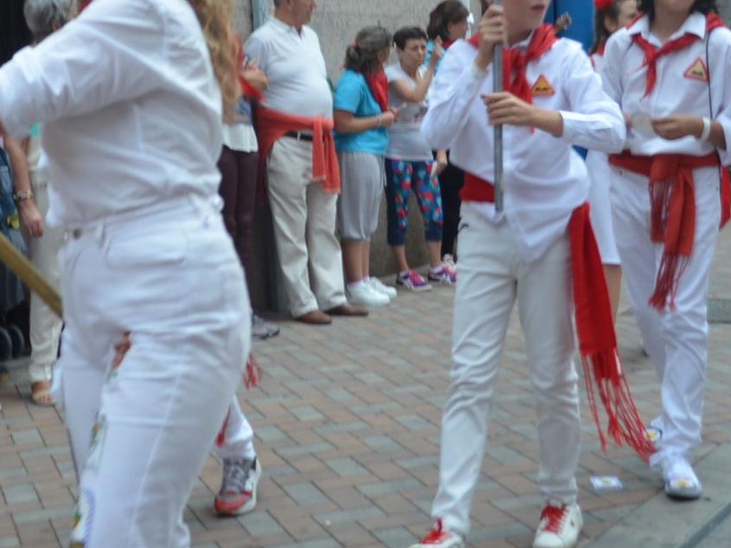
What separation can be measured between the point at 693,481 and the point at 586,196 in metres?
1.19

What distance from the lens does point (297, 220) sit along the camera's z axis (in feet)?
28.3

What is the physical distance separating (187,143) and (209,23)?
0.28 meters

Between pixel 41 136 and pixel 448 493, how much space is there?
1.91 m

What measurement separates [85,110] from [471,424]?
2.05 metres

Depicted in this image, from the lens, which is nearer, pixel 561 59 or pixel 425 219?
pixel 561 59

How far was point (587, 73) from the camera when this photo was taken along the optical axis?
174 inches

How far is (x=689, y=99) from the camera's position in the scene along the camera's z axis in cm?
514

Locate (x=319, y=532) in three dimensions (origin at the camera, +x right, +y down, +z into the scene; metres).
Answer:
(-0.16, 0.87, 4.63)

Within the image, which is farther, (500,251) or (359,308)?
(359,308)

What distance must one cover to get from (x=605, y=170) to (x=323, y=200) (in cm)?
250

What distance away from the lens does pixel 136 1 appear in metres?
2.49

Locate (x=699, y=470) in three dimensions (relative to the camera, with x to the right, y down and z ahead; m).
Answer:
(1.24, 0.73, 5.26)

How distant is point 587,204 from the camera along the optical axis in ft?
14.3

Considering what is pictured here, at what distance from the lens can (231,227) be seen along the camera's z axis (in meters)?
7.98

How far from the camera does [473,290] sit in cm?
434

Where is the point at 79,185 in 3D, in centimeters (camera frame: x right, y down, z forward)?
(-55, -17, 260)

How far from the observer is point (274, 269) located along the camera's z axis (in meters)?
8.92

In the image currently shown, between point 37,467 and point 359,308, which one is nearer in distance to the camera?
point 37,467

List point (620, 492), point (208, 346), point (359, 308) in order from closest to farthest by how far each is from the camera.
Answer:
point (208, 346) < point (620, 492) < point (359, 308)

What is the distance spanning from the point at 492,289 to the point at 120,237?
76.5 inches

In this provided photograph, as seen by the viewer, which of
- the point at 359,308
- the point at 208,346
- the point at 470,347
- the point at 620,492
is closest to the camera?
the point at 208,346

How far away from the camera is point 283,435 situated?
5.90m
